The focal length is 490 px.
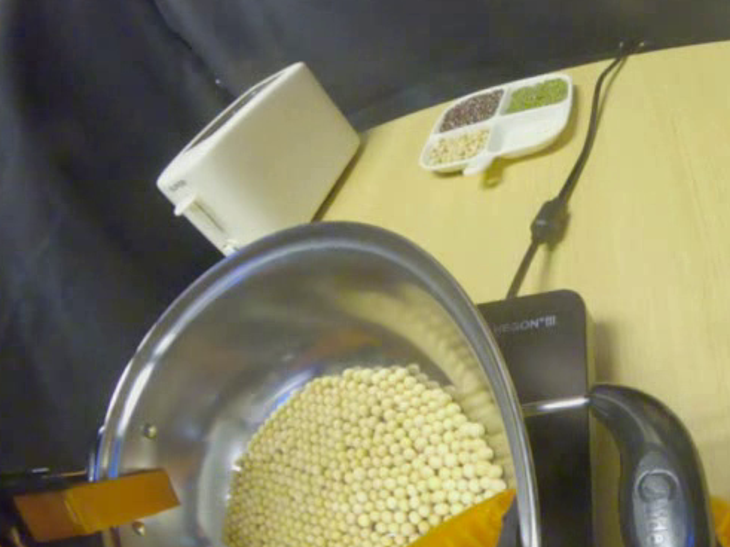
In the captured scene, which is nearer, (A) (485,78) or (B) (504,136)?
(B) (504,136)

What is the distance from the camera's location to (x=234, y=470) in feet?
0.88

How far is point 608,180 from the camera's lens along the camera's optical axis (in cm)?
33.4

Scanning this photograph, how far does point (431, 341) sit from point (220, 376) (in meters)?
0.15

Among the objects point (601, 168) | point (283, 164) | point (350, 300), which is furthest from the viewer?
point (283, 164)

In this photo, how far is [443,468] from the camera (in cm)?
18.5

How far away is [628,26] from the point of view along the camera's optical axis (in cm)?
45.0

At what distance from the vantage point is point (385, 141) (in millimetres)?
613

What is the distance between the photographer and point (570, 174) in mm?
363

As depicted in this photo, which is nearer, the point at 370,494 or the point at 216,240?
the point at 370,494

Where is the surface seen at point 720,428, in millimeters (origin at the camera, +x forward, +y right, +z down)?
(171, 163, 88)

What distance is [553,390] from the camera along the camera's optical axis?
186 millimetres

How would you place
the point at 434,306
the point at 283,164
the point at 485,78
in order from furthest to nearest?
the point at 485,78, the point at 283,164, the point at 434,306

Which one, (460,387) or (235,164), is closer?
(460,387)

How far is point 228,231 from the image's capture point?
0.51m

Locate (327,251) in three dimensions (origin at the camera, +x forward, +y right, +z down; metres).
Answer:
(0.216, -0.017, -0.011)

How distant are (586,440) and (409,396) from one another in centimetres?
8.7

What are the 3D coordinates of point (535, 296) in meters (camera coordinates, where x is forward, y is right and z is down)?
(0.228, 0.085, 0.013)

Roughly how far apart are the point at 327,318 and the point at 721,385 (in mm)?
207

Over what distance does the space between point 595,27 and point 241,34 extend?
51.2 cm

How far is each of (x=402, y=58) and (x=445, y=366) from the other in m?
0.56

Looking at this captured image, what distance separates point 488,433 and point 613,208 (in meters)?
0.23

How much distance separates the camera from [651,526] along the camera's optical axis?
0.253 feet
